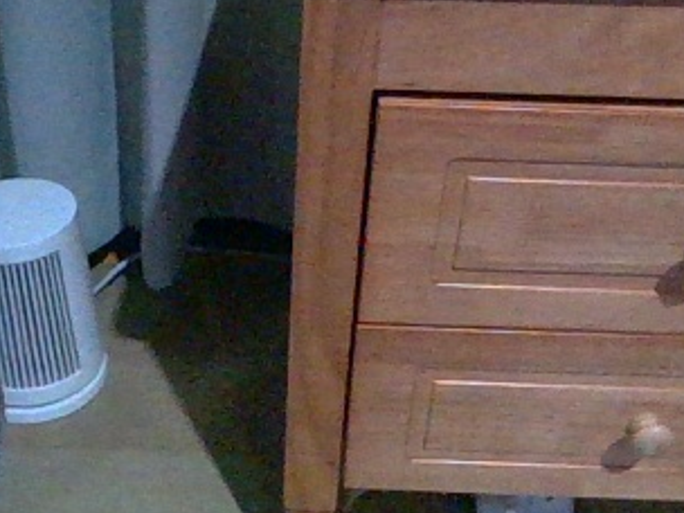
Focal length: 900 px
**Question:** Let me know the depth of the spot at pixel (25, 428).
Options: 802 mm | 435 mm
**Answer:** 802 mm

**Question:** Is the spot at pixel (631, 75) at less than 300 mm from the camera?
Options: Yes | No
**Answer:** No

**Question:** how far is it the spot at pixel (304, 55) to the spot at pixel (460, 59)
Options: 123 mm | 75 mm | 200 mm
**Answer:** 75 mm

**Question:** What's the distance to the spot at pixel (172, 293) from the camera position?
Options: 461 mm | 217 mm | 979 mm | 102 mm
**Answer:** 979 mm

